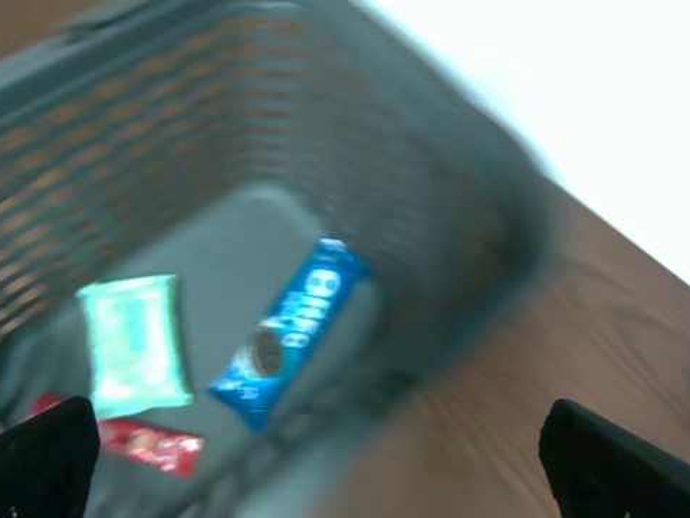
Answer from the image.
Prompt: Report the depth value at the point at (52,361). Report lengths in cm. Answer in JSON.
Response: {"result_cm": 42.8}

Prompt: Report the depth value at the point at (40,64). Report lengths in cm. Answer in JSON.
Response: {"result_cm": 26.4}

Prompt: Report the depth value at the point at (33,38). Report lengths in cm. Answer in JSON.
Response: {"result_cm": 60.6}

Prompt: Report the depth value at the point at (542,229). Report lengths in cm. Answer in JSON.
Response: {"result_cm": 29.1}

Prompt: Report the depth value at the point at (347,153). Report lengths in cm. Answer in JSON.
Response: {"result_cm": 41.1}

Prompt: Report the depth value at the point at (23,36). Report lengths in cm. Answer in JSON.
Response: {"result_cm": 60.4}

